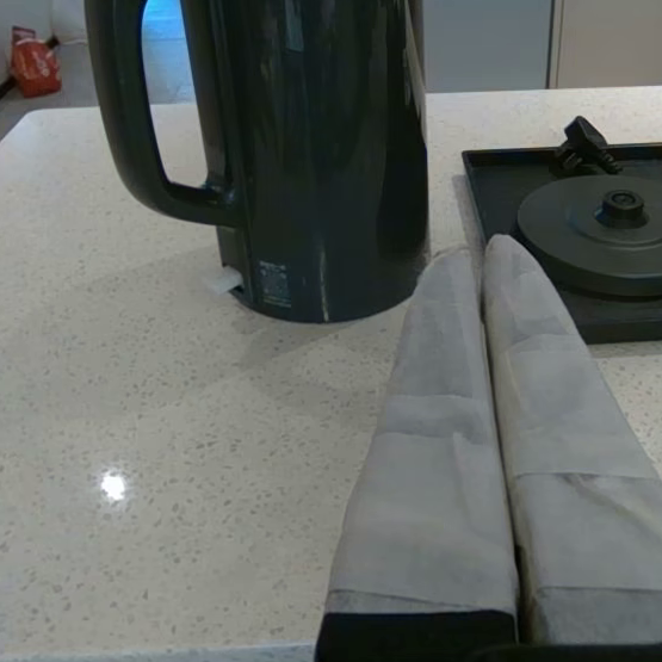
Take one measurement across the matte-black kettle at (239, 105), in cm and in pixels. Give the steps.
Real span ~ 17.3 cm
Edge pixels: (101, 109), (424, 100)
Span in the image = sqrt((424 - 101)**2 + (109 - 100)**2) = 323 px
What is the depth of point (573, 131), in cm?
61.9
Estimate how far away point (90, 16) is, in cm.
35.3
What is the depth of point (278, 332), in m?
0.47
